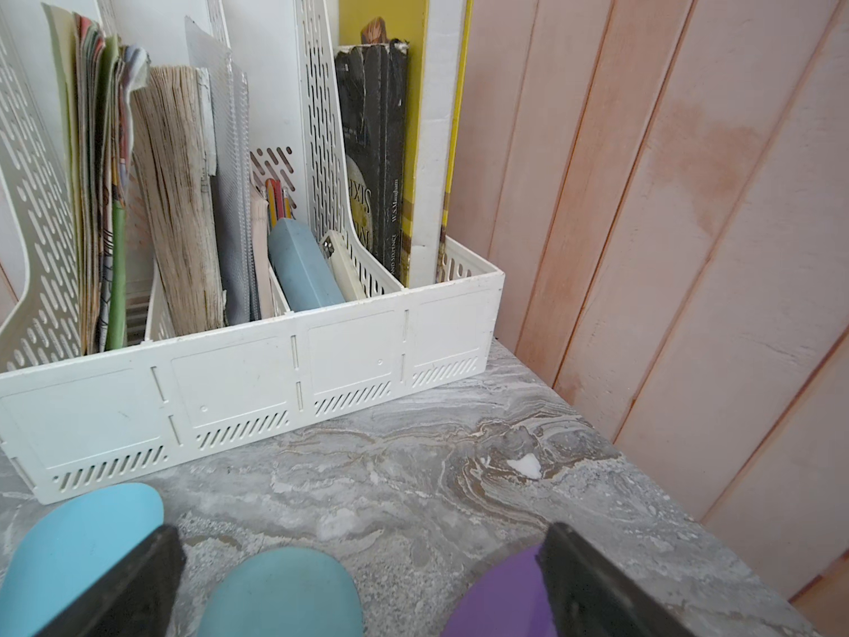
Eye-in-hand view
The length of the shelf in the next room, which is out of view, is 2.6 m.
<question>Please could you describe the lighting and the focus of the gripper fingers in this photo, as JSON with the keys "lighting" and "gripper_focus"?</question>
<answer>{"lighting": "soft and diffuse", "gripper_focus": "blurry"}</answer>
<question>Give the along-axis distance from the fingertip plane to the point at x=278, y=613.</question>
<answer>4.5cm</answer>
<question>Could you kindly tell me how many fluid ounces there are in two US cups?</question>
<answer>There are 16 US fluid ounces in two US cups.</answer>
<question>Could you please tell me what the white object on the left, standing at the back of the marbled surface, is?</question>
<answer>It is a white plastic file organiser with perforated dividers, holding books and papers.</answer>
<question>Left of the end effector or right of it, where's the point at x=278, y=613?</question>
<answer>Left</answer>
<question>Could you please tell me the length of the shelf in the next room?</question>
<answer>The shelf in the next room is 2.6 m long.</answer>
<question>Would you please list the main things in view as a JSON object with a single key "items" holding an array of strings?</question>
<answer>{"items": ["white perforated file organiser", "books and papers", "marbled grey surface", "pinkish wood-panelled wall", "light blue rounded object", "teal rounded object", "purple rounded object", "dark gripper fingers"]}</answer>
